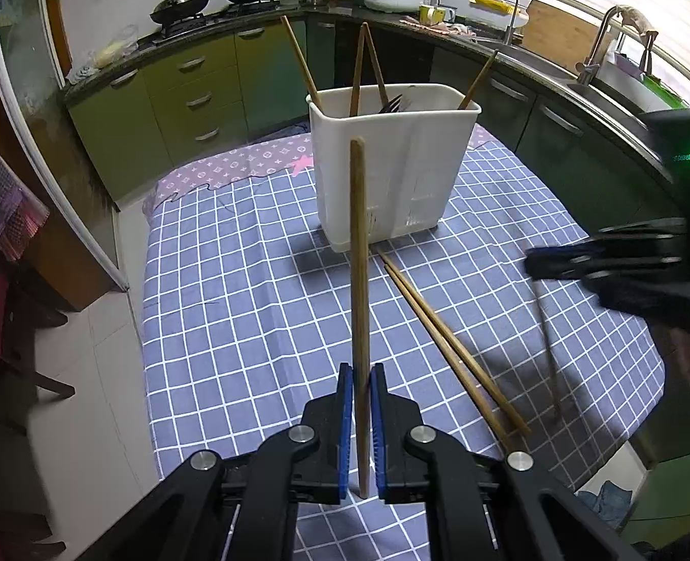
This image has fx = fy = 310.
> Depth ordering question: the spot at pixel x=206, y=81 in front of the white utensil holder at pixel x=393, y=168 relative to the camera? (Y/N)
N
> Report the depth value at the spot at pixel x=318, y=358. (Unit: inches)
10.7 inches
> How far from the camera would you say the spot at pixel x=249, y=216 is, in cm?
36.8 centimeters
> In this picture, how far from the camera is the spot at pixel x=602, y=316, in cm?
29.5 centimeters
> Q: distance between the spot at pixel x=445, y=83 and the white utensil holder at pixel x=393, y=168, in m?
0.918 meters
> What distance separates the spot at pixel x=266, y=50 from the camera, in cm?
128.5 centimeters
